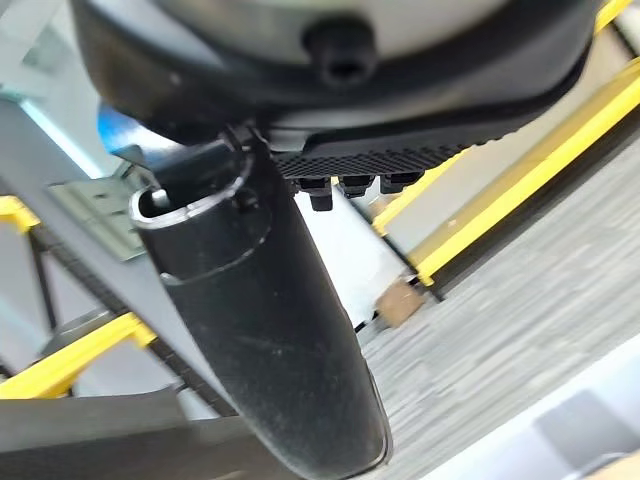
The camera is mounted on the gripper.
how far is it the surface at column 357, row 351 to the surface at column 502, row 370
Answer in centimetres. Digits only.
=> 111.0
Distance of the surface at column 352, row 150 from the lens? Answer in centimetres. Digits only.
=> 6.5
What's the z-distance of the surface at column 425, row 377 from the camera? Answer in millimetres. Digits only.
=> 1212
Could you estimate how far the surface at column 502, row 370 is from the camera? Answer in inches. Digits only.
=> 38.1
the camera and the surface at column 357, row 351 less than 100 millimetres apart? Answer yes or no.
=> yes
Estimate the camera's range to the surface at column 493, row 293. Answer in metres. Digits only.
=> 1.273
